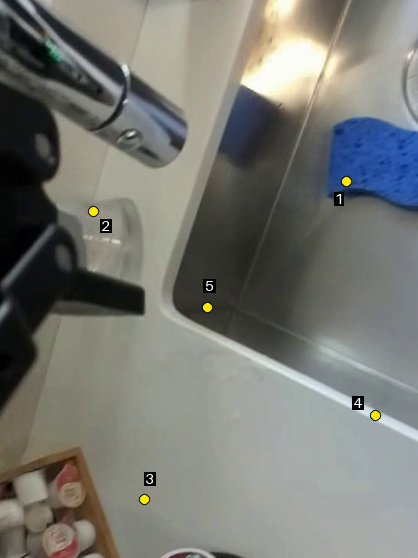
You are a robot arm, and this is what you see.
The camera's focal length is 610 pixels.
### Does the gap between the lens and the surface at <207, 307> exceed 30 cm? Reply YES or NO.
YES

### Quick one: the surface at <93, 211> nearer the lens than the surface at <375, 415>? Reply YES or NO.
NO

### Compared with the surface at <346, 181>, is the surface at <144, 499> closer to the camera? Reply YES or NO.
YES

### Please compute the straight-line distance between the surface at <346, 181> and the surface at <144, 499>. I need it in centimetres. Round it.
37 cm

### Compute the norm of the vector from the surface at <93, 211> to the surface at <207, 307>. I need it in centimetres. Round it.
16 cm

